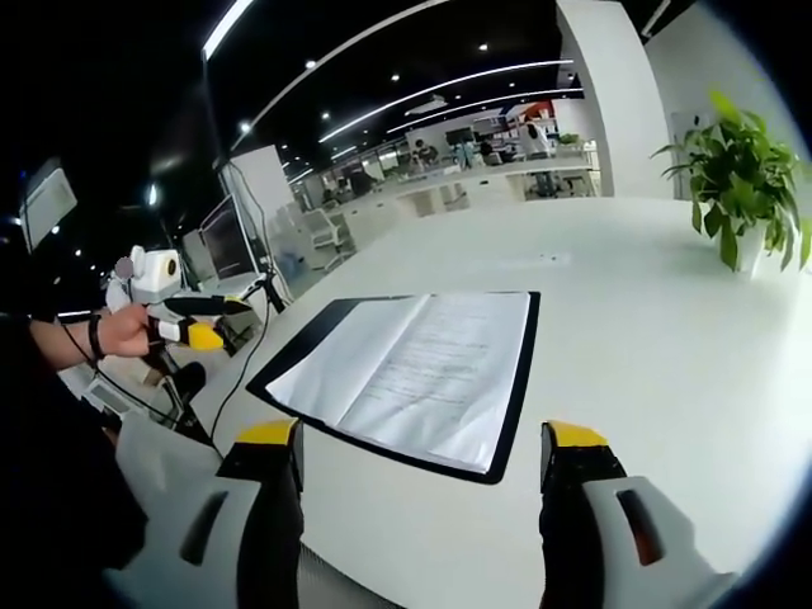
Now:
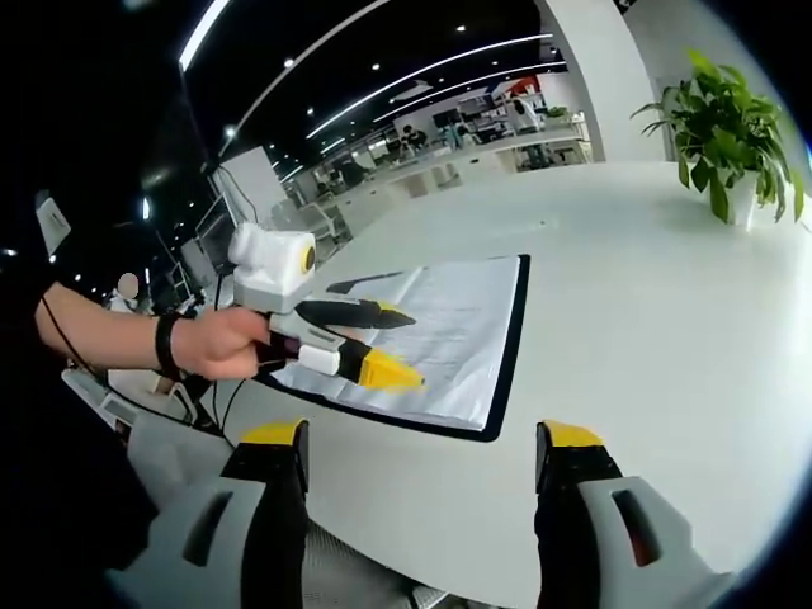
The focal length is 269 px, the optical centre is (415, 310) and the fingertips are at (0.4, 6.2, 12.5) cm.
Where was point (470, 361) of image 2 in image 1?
[477, 402]
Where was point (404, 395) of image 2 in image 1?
[408, 431]
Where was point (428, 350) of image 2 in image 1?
[434, 386]
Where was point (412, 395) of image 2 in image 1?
[417, 432]
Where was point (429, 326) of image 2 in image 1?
[436, 360]
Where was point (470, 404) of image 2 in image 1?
[475, 447]
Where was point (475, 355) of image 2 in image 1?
[482, 397]
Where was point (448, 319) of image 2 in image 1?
[456, 354]
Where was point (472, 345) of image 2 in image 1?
[480, 386]
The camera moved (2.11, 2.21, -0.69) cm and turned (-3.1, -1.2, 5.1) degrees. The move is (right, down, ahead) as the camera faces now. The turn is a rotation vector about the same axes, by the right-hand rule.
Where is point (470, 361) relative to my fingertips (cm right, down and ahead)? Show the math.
Match in image 1: (477, 402)
Lens distortion: too large to triangulate
Depth by eye ≈ 27.0 cm
Right of the camera ≈ 5.6 cm
Down from the camera ≈ 5.3 cm
From the fingertips = (right, down, depth) - fingertips = (5.6, 5.3, 27.0) - (0.4, 6.2, 12.5) = (5.2, -0.9, 14.5) cm
Between the fingers? no
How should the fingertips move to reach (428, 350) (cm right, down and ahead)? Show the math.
Match in image 1: (434, 386)
Lens distortion: too large to triangulate
Depth by eye ≈ 31.7 cm
Right of the camera ≈ 1.5 cm
Down from the camera ≈ 4.9 cm
From the fingertips = (right, down, depth) - fingertips = (1.5, 4.9, 31.7) - (0.4, 6.2, 12.5) = (1.1, -1.3, 19.2) cm
Between the fingers? no
